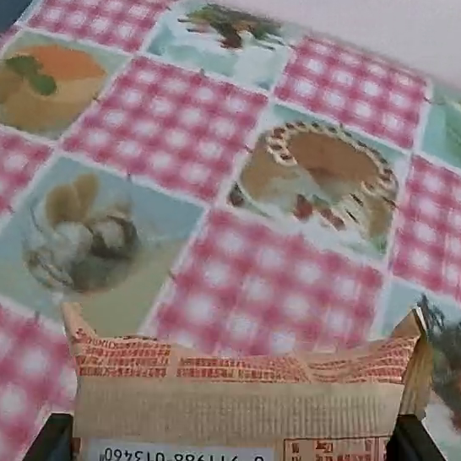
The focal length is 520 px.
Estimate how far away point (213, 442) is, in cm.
10.0
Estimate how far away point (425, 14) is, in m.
0.404
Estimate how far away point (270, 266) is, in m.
0.322
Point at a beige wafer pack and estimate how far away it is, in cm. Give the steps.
Pixel: (187, 445)
Edges: (73, 426), (393, 428)
Apparent span = √((393 - 73)² + (428 - 426)²) = 320 px
Actual span ≈ 6.7 cm
Distance from the camera = focal length × actual span / apparent span = 520 × 6.7 / 320 = 10.9 cm
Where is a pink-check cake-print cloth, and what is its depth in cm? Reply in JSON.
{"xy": [224, 178], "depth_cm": 35.5}
